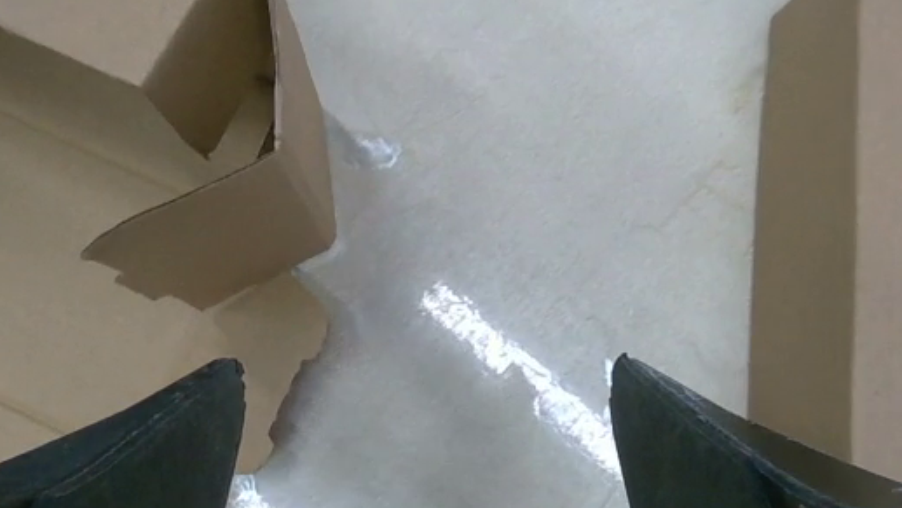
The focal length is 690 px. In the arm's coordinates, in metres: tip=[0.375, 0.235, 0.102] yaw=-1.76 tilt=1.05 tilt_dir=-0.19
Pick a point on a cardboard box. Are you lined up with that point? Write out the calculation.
Cardboard box: at (61, 13)
Where the gripper would land if lowered vertically: (426, 386)
Error right in the image ~ -0.078 m
Error up in the image ~ 0.075 m
Image right, in the arm's axes = (cos(yaw), sin(yaw)) = (cos(-1.76), sin(-1.76)) = (-0.188, -0.982)
Image up, in the arm's axes = (-sin(yaw), cos(yaw)) = (0.982, -0.188)
Move = error right * image right + error up * image up = -0.078 * (-0.188, -0.982) + 0.075 * (0.982, -0.188) = (0.088, 0.062) m
Target = tip + move = (0.375, 0.235) + (0.088, 0.062) = (0.463, 0.297) m
Distance to move = sqrt(0.088**2 + 0.062**2) = 0.108 m
Lined up (within 0.02 m)? 0.108 >= 0.02, so no
